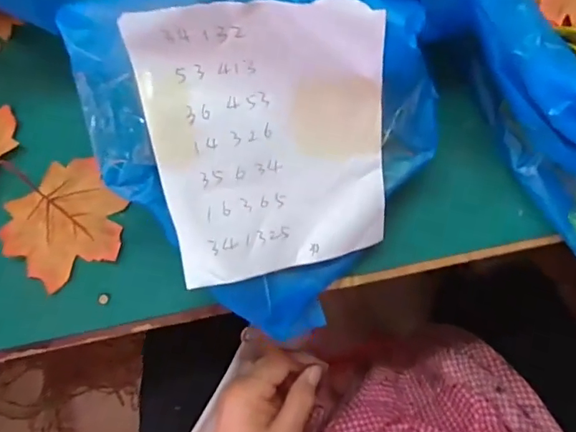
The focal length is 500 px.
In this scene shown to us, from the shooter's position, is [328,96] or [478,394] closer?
[328,96]

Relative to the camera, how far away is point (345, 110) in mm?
297

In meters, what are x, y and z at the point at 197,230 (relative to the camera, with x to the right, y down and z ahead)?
(-0.056, 0.007, 0.318)

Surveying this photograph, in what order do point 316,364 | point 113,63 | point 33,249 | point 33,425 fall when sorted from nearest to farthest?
point 113,63
point 33,249
point 316,364
point 33,425

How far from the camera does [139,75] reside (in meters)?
0.274

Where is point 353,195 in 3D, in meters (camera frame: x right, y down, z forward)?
(0.045, -0.015, 0.329)

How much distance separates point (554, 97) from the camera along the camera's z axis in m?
0.295

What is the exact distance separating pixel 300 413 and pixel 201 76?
0.272m

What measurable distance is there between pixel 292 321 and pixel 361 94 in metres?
0.166

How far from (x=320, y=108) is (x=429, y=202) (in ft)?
0.509

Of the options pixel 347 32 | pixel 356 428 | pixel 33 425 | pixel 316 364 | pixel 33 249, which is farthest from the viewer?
pixel 33 425

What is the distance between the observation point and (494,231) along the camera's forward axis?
15.62 inches

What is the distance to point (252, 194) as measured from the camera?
12.55 inches

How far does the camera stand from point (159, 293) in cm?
36.1

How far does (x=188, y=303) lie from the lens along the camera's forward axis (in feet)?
1.191

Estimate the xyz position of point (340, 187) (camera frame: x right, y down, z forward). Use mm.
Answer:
(35, -20, 325)

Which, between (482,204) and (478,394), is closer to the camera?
(482,204)

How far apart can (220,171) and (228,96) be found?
4.8cm

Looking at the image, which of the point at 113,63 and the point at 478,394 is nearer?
the point at 113,63

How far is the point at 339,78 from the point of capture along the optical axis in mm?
280

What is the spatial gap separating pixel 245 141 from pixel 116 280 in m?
0.148

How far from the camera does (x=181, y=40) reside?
0.262m

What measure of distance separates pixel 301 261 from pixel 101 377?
871 mm
